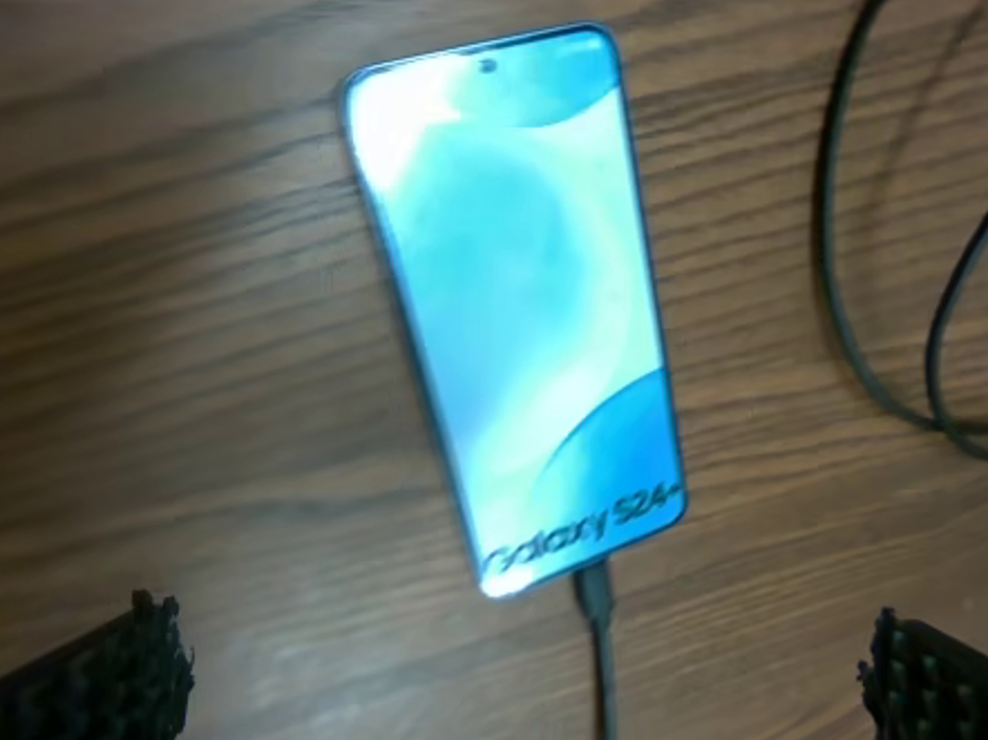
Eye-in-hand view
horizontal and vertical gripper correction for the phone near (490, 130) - 11 millimeters left / 50 millimeters up
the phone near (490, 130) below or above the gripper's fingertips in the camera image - above
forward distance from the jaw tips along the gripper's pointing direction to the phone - 129 millimeters
